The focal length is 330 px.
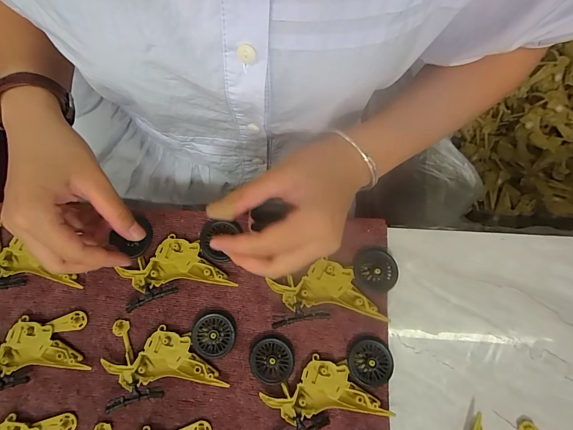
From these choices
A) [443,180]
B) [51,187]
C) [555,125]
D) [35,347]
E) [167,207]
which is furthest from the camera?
[555,125]

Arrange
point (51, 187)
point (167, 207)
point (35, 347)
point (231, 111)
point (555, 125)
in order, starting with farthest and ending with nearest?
point (555, 125), point (167, 207), point (35, 347), point (231, 111), point (51, 187)

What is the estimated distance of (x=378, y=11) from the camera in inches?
7.00

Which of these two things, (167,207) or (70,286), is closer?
(70,286)

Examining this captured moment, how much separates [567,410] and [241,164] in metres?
0.361

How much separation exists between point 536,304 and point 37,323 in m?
0.444

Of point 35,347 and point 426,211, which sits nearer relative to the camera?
point 35,347

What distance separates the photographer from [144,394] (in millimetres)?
259

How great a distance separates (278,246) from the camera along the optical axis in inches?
8.65

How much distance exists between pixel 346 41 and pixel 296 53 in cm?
2.8

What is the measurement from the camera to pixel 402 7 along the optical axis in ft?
0.586

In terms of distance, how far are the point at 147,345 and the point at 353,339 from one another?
0.179 metres

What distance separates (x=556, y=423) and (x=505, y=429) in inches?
1.65

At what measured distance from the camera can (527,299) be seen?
32.3 cm

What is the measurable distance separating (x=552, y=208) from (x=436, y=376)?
0.451 m

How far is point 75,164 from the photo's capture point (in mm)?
211

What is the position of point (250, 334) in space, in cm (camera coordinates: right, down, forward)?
(-3.3, 10.5, 28.9)

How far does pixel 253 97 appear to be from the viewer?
21.3cm

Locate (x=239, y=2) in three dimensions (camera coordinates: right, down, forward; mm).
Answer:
(-25, -110, 169)

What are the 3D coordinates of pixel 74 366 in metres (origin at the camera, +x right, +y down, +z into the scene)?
(-0.183, 0.130, 0.262)

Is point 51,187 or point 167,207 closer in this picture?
point 51,187

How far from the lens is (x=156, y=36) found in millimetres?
175

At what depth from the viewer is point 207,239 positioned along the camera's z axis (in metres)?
0.294
